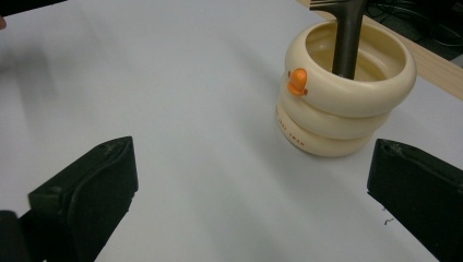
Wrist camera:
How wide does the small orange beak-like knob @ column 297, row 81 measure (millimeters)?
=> Probably around 15 mm.
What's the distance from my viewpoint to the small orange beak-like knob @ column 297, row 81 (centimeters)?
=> Its depth is about 18.5 cm.
